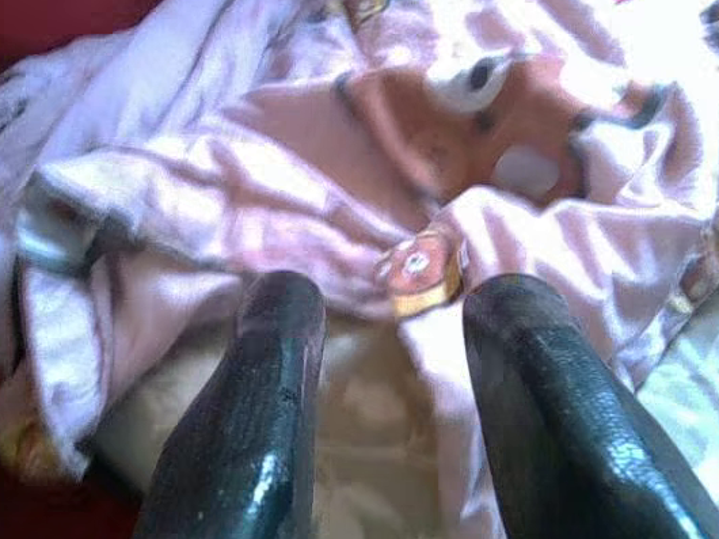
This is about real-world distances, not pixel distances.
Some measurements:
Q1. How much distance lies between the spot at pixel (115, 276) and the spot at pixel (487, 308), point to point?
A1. 30.1 centimetres

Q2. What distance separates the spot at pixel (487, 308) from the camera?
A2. 9.3 centimetres

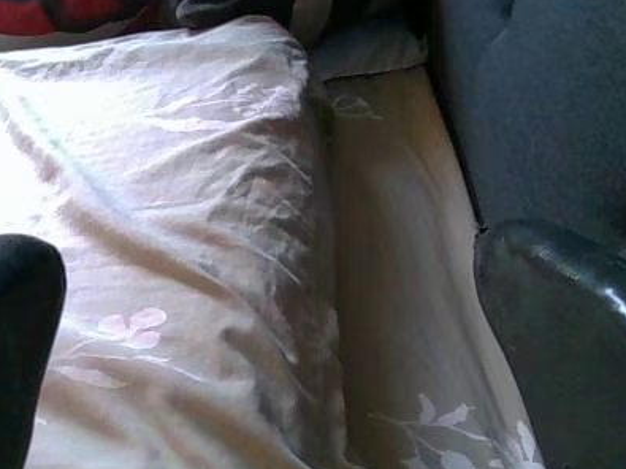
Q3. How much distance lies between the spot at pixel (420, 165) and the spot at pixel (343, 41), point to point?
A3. 21.2 centimetres

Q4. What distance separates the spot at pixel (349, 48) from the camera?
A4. 77.5 centimetres

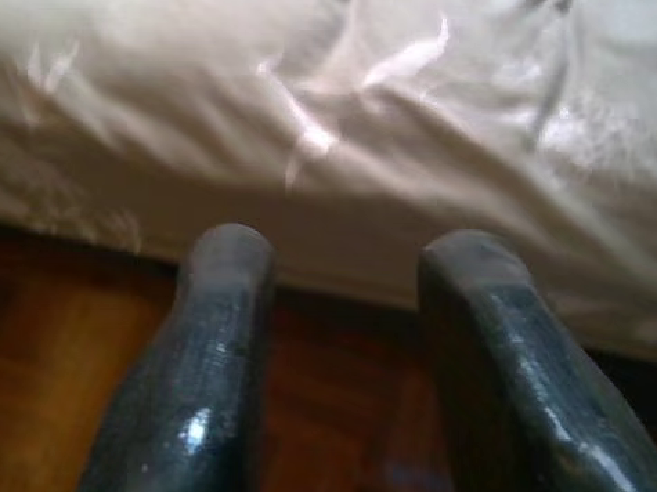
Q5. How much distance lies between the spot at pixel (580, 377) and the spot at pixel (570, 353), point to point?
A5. 0.4 centimetres

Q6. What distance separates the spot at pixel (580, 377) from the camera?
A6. 6.2 centimetres

